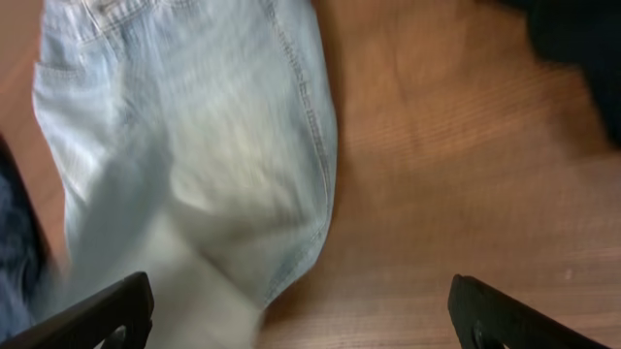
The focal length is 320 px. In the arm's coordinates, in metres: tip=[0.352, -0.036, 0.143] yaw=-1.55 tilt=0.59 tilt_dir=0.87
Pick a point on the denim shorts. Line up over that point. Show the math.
Denim shorts: at (184, 111)
Going straight down, the gripper lands at: (402, 211)
Gap right in the image ≈ -0.224 m
Gap up in the image ≈ 0.087 m
Image right, in the arm's axes = (cos(yaw), sin(yaw)) = (cos(-1.55), sin(-1.55)) = (0.021, -1.000)
Image up, in the arm's axes = (-sin(yaw), cos(yaw)) = (1.000, 0.021)
Move = gap right × image right + gap up × image up = -0.224 × (0.021, -1.000) + 0.087 × (1.000, 0.021) = (0.082, 0.226) m
Target = tip + move = (0.352, -0.036) + (0.082, 0.226) = (0.434, 0.190) m
Distance to move = √(0.082² + 0.226²) = 0.240 m
Lined up already (within 0.02 m)? 0.240 ≥ 0.02, so no
